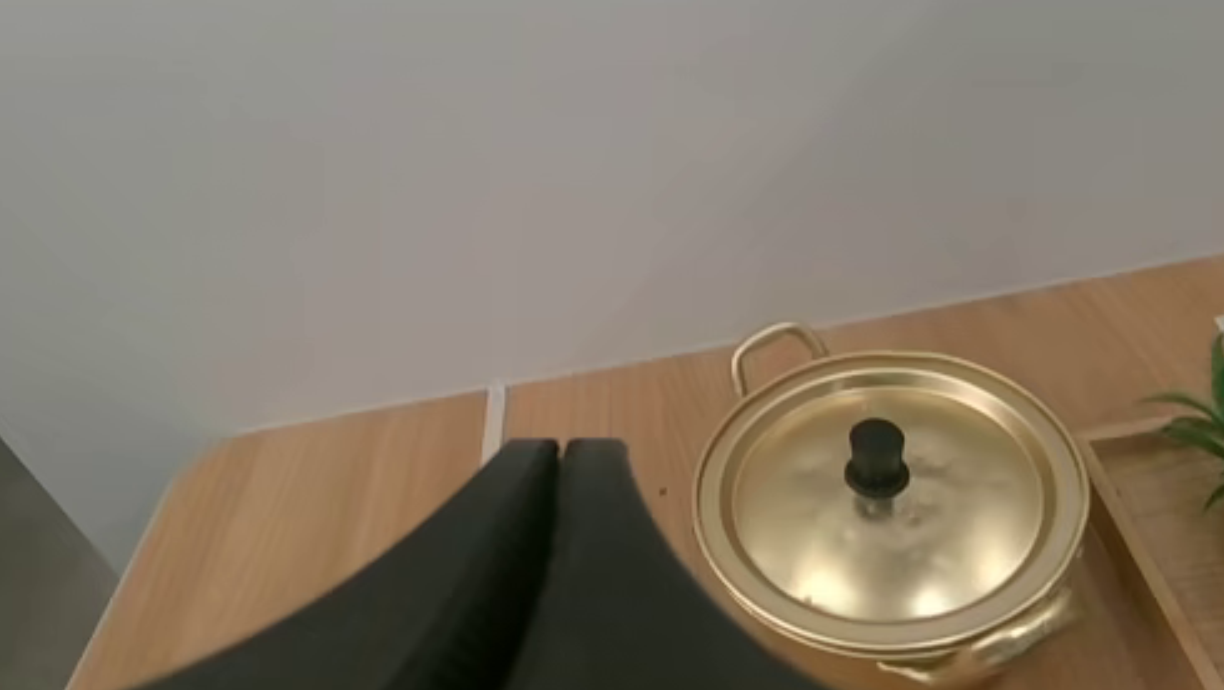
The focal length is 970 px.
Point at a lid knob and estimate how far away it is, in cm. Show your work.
Position in the image: (878, 473)
Edge pixels: (876, 418), (876, 498)
Apparent span = 498 - 418 = 80 px
Physical span ~ 3.4 cm
Depth = focal length * physical span / apparent span = 970 * 3.4 / 80 = 41.2 cm
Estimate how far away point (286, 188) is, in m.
0.559
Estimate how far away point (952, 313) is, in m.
0.625
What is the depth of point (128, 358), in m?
0.618
